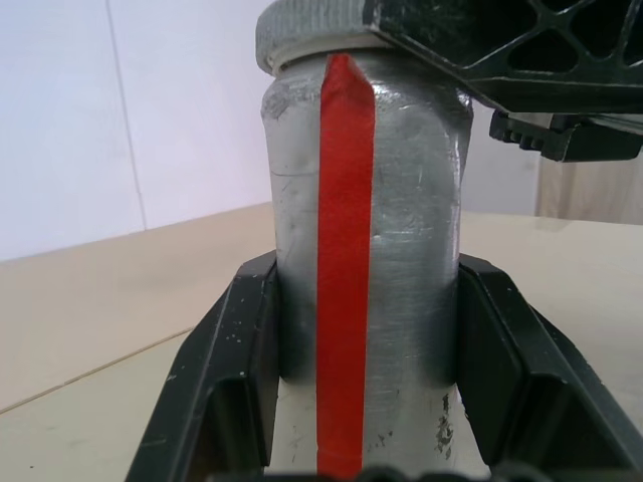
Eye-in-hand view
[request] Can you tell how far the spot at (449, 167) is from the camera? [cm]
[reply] 7
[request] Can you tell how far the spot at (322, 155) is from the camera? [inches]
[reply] 3
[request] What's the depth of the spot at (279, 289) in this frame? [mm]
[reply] 81
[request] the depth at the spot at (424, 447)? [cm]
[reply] 8
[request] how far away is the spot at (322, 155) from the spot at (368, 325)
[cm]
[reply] 3
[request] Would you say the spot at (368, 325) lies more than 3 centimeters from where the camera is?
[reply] yes
